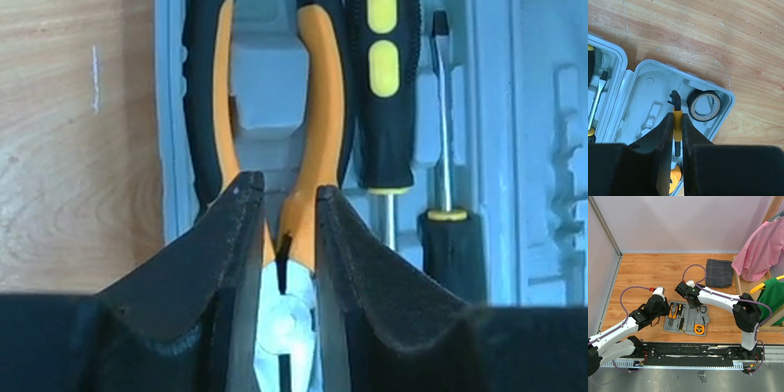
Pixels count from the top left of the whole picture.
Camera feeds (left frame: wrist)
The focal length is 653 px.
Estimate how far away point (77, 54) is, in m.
0.217
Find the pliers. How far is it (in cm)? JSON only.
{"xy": [322, 90], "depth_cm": 21.9}
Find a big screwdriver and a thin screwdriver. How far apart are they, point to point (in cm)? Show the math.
Big screwdriver: pixel (382, 65), depth ≈ 22.0 cm
Thin screwdriver: pixel (450, 249), depth ≈ 23.2 cm
Difference across the image ≈ 7.0 cm
Depth difference = 23.2 - 22.0 = 1.2 cm
Distance = √(difference across the image² + depth difference²) = √(7.0² + 1.2²) = 7.1 cm
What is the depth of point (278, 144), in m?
0.229
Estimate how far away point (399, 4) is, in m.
0.220
